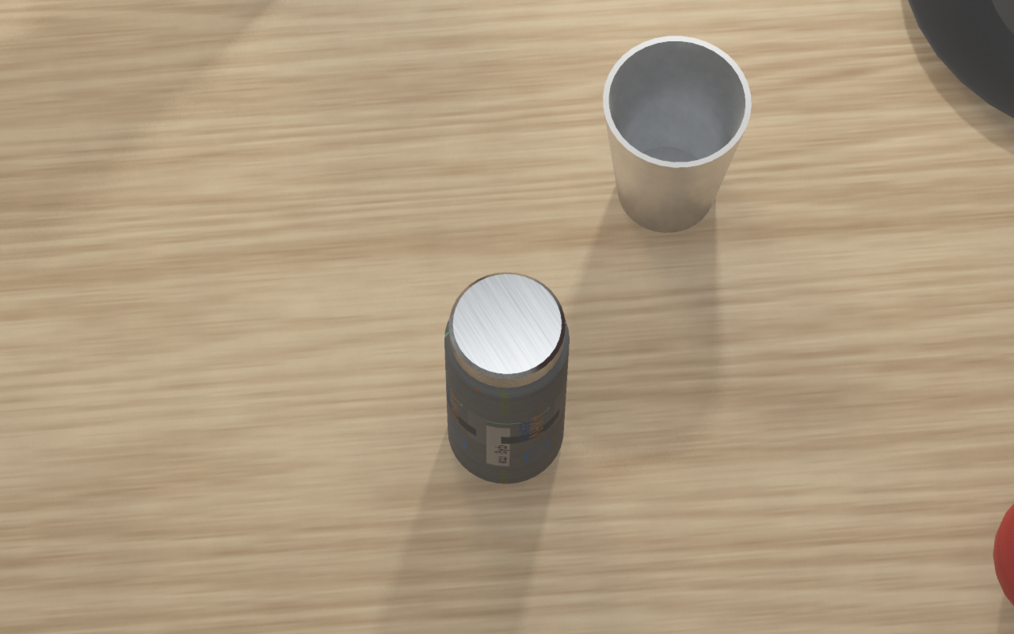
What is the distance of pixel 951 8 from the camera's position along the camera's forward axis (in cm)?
162.5

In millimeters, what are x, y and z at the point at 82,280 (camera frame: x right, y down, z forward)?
(-231, -20, 1569)

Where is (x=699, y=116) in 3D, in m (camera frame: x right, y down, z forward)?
(0.105, -0.109, 1.563)

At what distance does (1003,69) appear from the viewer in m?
1.61

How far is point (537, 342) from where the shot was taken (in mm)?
1395

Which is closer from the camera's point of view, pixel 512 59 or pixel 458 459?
pixel 458 459

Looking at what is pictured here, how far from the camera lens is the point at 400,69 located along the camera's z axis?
162.2 centimetres

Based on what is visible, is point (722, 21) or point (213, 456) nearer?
point (213, 456)

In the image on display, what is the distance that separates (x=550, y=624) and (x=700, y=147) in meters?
0.28

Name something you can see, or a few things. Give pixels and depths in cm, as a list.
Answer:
- cup [673, 124]: 157.9 cm

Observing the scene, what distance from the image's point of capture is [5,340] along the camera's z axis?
155.4 cm

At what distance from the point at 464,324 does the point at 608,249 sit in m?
0.20

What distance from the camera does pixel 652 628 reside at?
1.49 m

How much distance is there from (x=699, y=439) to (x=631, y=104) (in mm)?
184

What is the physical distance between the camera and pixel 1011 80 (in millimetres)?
1607

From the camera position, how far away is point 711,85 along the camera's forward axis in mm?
1535

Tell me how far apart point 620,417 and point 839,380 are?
120 millimetres
